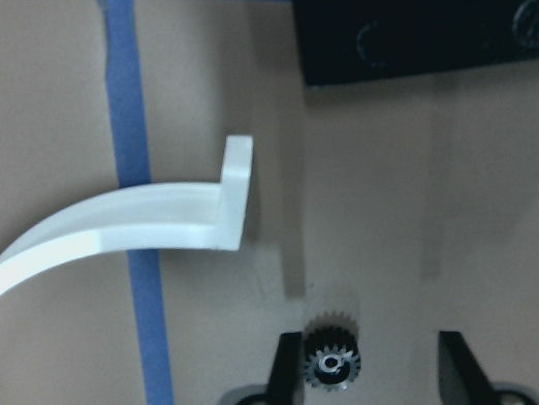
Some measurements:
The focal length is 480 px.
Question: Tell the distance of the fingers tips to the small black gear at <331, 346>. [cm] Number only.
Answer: 1.8

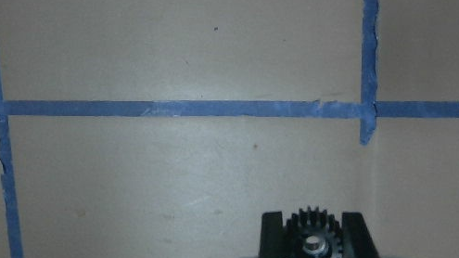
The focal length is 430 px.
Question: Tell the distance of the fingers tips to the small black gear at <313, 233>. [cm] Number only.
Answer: 1.4

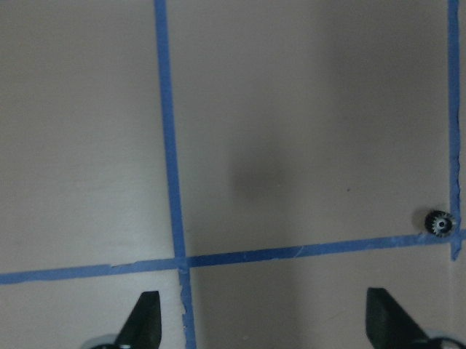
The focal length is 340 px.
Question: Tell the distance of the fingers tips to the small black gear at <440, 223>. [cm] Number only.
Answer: 21.5

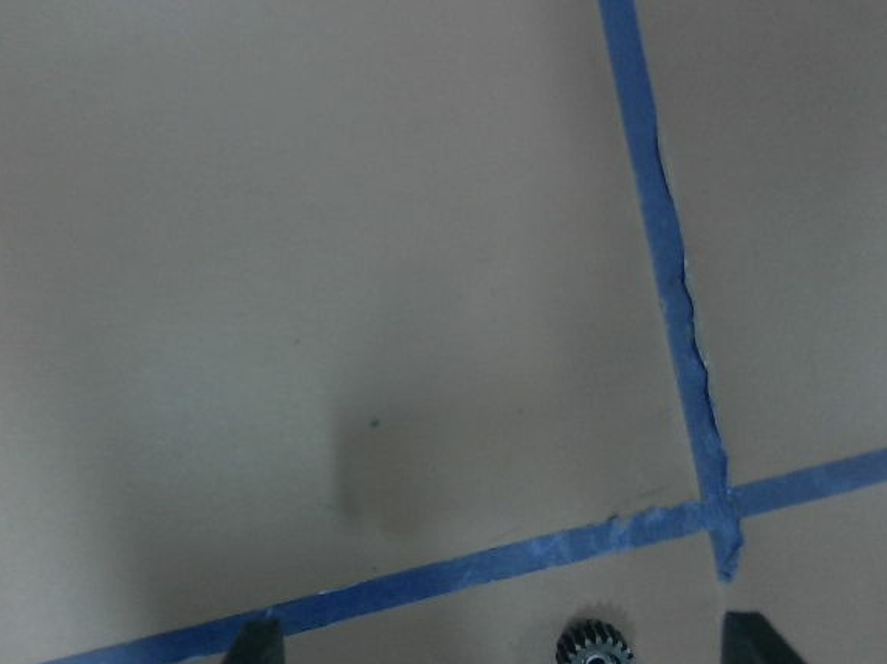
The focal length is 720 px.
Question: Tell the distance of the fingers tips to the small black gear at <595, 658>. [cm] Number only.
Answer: 6.7

